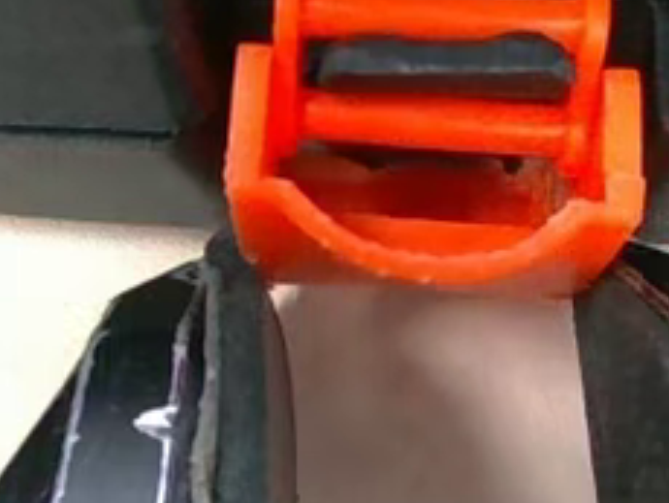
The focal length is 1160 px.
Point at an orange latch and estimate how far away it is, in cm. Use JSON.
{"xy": [525, 193], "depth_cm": 8.3}
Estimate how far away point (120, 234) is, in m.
0.11
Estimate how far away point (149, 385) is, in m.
0.07
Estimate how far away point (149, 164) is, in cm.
8.5
